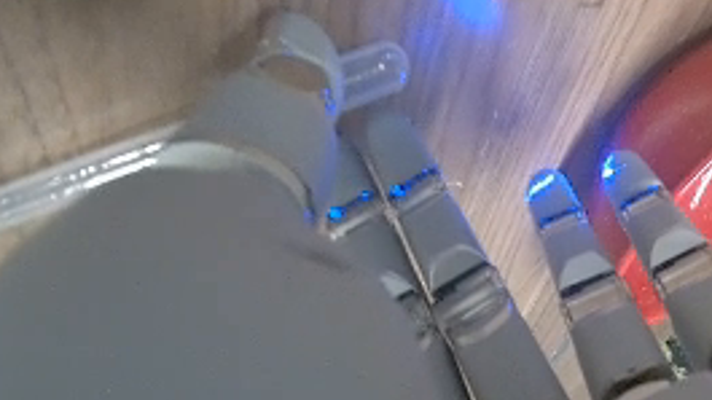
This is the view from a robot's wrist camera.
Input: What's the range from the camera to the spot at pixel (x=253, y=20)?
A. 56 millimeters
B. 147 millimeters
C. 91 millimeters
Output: B
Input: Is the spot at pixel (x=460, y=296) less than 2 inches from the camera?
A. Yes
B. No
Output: B
